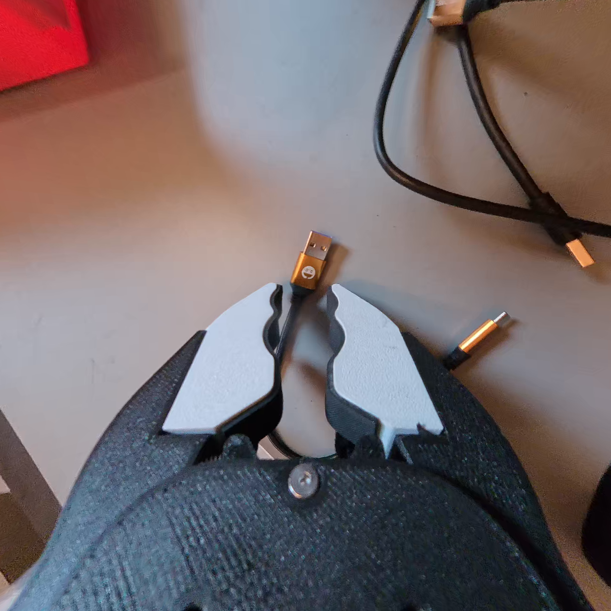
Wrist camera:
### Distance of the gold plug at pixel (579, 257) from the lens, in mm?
It's roughly 110 millimeters from the lens.

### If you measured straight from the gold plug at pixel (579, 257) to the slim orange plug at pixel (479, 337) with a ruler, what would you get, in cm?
Around 5.1 centimeters, point to point.

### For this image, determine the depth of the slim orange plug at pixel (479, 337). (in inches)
I'd say 5.2 inches.

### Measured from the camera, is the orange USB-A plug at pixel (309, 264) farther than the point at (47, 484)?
Nope.

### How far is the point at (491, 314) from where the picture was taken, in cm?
I'd estimate 13.7 centimeters.

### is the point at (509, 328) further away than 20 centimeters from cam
Nope.

